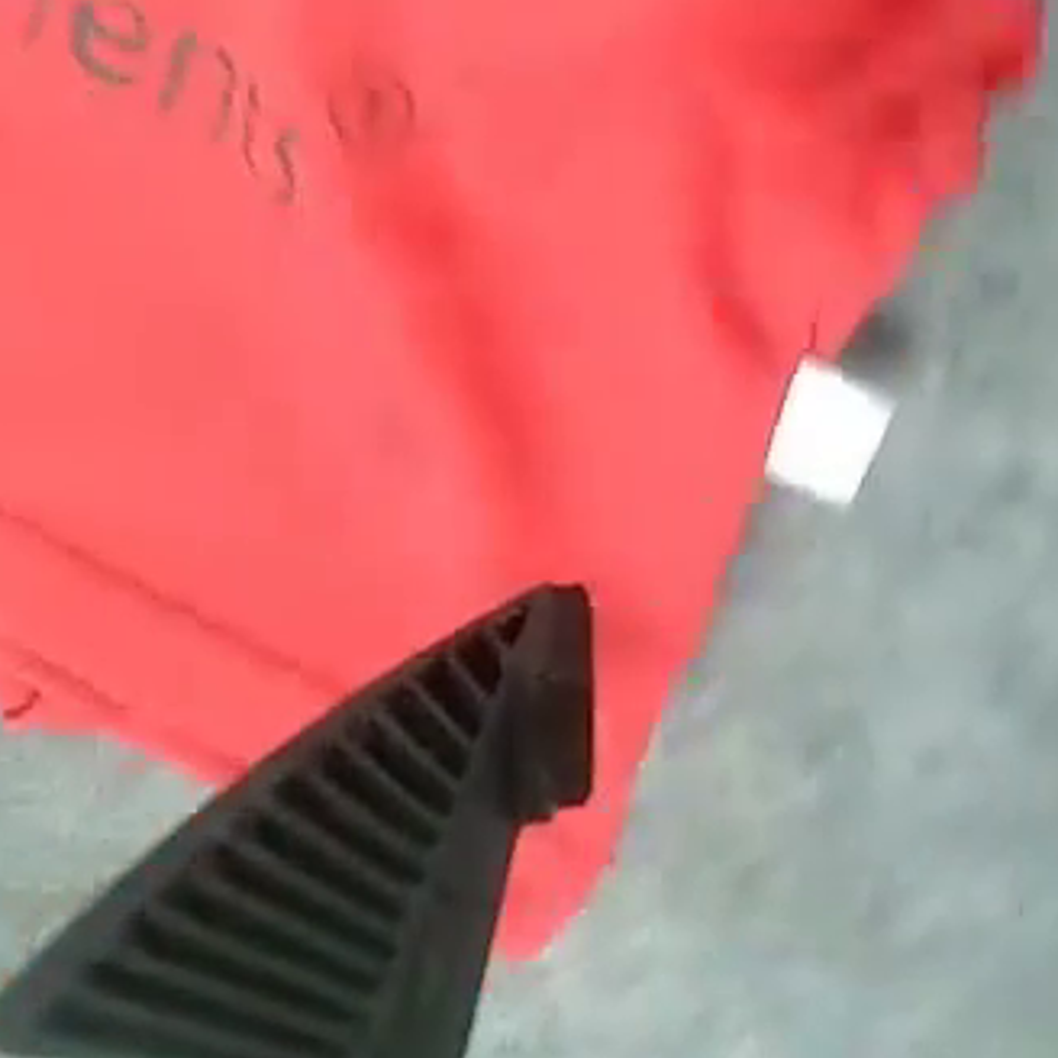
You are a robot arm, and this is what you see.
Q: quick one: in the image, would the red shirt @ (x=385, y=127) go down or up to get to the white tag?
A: Down.
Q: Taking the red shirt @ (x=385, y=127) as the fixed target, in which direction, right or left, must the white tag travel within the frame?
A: Left.
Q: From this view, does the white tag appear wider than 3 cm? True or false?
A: False.
